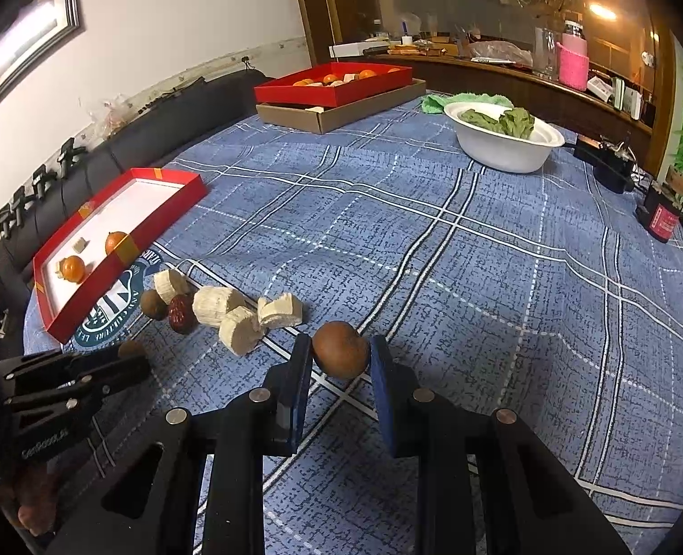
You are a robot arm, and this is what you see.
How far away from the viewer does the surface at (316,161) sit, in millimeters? About 306 mm from the camera.
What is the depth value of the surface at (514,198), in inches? That's 8.5 in.
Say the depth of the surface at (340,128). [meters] The surface at (340,128) sits about 0.379 m away.
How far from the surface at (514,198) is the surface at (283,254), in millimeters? Roughly 213 mm in a straight line.
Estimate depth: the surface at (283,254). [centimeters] The camera is 20.2 cm from the surface at (283,254).
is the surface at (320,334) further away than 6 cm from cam yes
